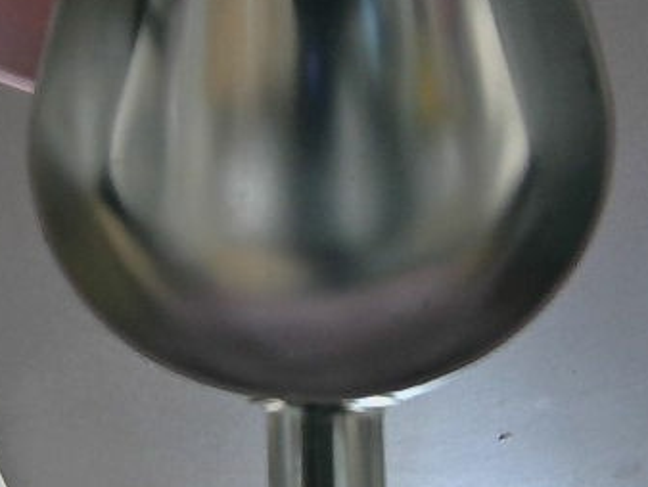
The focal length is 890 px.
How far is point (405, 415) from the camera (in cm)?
45.4
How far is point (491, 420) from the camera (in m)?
0.460
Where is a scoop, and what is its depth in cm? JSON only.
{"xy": [321, 146], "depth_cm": 12.3}
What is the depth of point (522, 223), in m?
0.129
